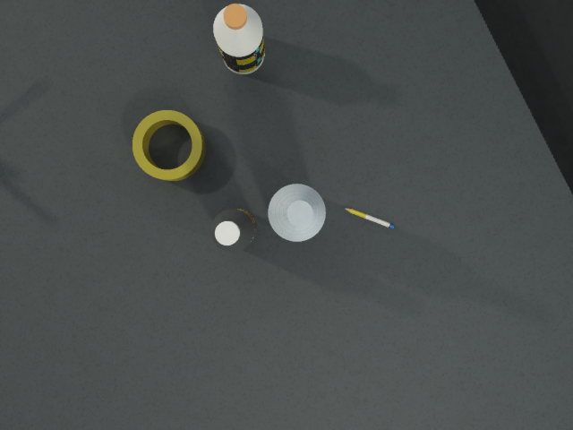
[request] If you stretched a string from point column 467, row 192 straight to the bottle at column 296, row 212, how long would it be? Use a full sentence.
[reply] In the real scene, point column 467, row 192 and the bottle at column 296, row 212 are separated by 0.415 m, point to point.
[request] Would you say point column 80, row 95 lies more than 0.6 m from where the camera is?
[reply] yes
[request] What is the distance between the camera and the bottle at column 296, row 212? Use a full sentence.
[reply] From the lens, the bottle at column 296, row 212 is about 0.728 m away.
[request] Between point column 80, row 95 and the pencil at column 370, row 218, how far is it? Use a full sentence.
[reply] The pencil at column 370, row 218 and point column 80, row 95 are 0.503 m apart.
[request] What's the depth of the pencil at column 370, row 218 in this frame? Use a full sentence.
[reply] The pencil at column 370, row 218 sits 1.024 m from the camera.
[request] How far does point column 284, row 200 sit from point column 120, row 193? Use a full sentence.
[reply] Between point column 120, row 193 and point column 284, row 200, the distance is 0.341 m.
